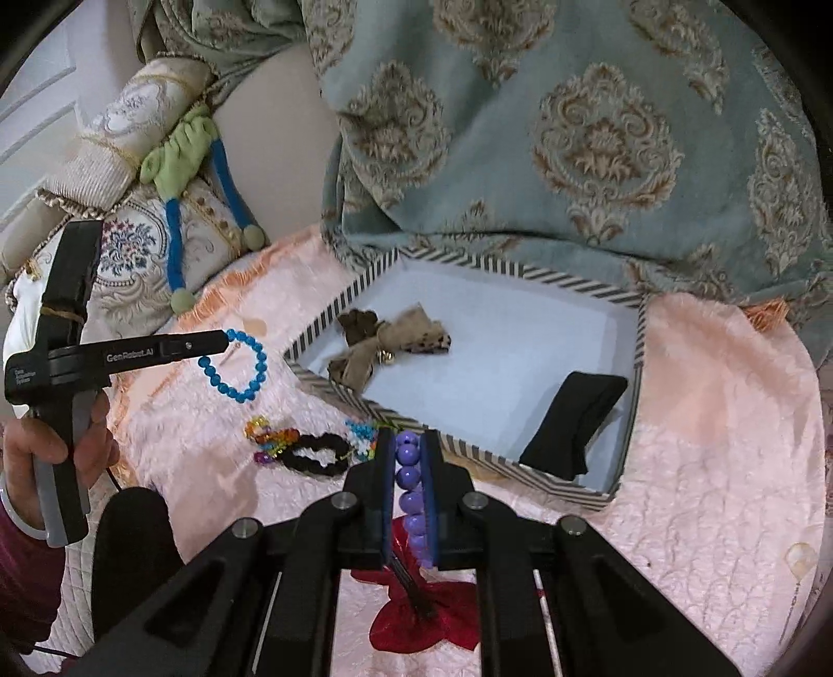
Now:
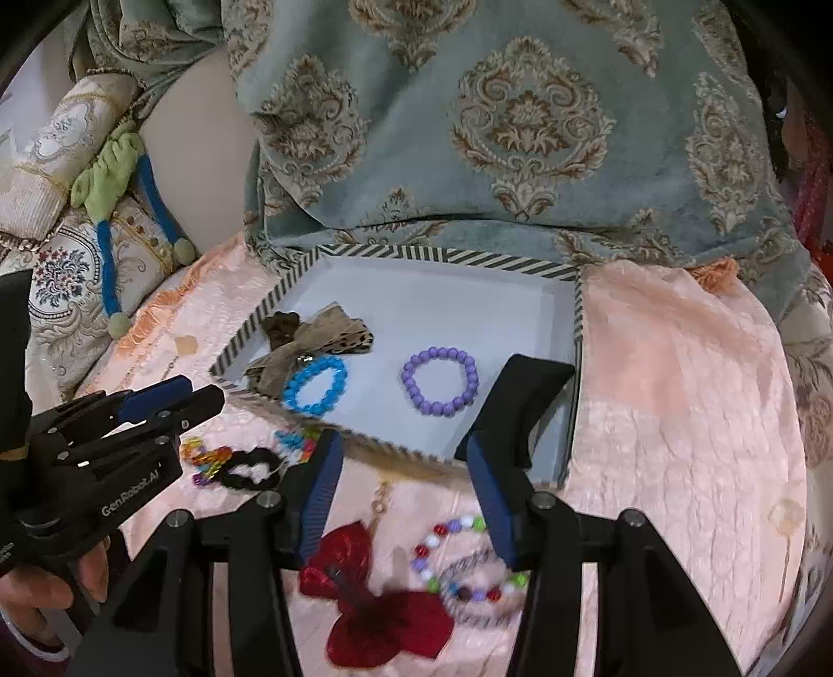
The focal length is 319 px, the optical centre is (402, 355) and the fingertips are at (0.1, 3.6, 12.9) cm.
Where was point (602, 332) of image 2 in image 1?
[659, 360]
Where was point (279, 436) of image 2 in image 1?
[350, 425]
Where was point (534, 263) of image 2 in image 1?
[603, 287]
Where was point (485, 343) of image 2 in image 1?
[553, 357]
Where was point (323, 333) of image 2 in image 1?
[405, 332]
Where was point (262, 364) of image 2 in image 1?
[345, 357]
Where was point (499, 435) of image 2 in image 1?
[558, 446]
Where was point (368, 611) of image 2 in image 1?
[418, 599]
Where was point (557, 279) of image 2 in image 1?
[623, 306]
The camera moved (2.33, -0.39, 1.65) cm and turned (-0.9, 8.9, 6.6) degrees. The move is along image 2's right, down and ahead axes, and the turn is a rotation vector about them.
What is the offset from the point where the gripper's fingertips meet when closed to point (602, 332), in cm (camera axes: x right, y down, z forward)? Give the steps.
Match in image 1: (659, 360)
Lens distortion: too large to triangulate
Depth: about 26.5 cm
Right of the camera: about 19.3 cm
Down from the camera: about -2.3 cm
Offset = (right, down, depth) - fingertips = (19.3, -2.3, 26.5) - (0.1, 3.6, 12.9) = (19.2, -5.9, 13.6) cm
Would closing now pinch that exact spot? no
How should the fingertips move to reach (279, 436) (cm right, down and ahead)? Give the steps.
Match in image 1: (350, 425)
Lens distortion: too large to triangulate
Depth: about 24.9 cm
Right of the camera: about -10.3 cm
Down from the camera: about 6.8 cm
Offset = (right, down, depth) - fingertips = (-10.3, 6.8, 24.9) - (0.1, 3.6, 12.9) = (-10.4, 3.2, 12.0) cm
Would closing now pinch that exact spot? no
